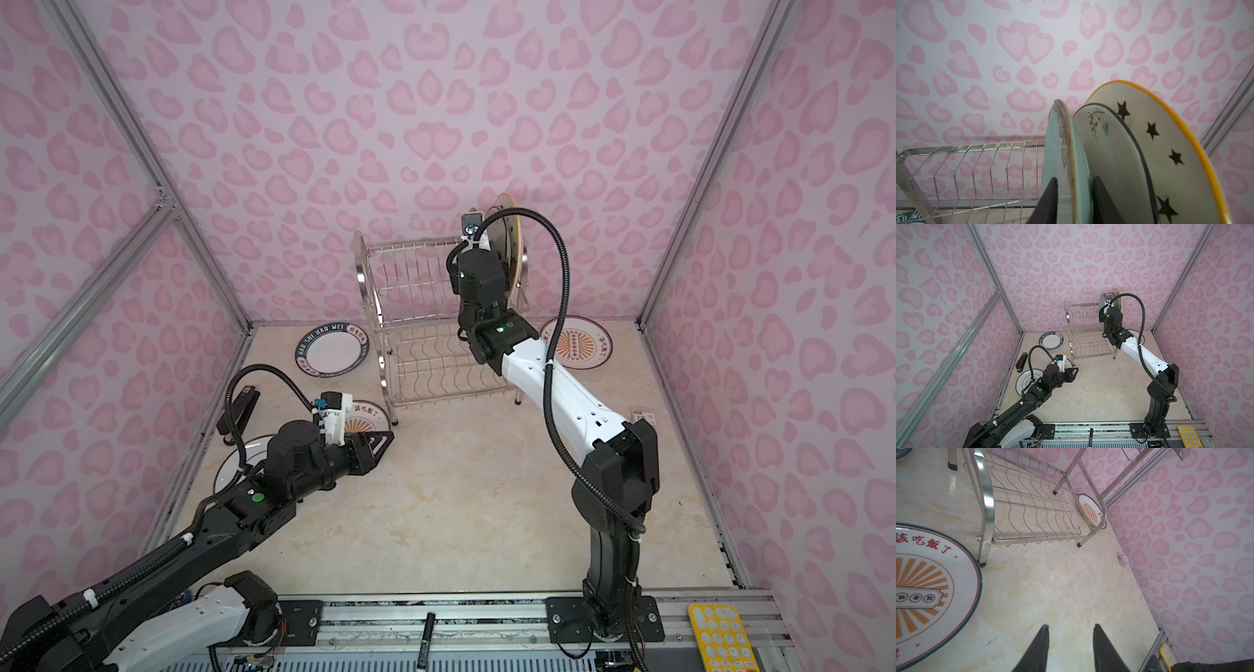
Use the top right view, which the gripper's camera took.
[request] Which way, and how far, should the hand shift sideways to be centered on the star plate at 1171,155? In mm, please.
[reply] right: 68 millimeters
